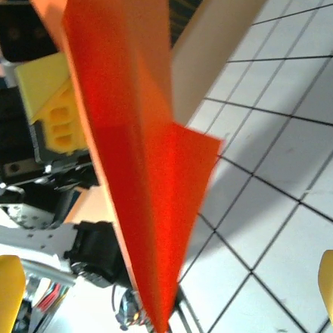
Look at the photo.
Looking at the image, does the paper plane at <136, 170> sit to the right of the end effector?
No
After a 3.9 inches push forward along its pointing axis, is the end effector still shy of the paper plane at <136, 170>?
No
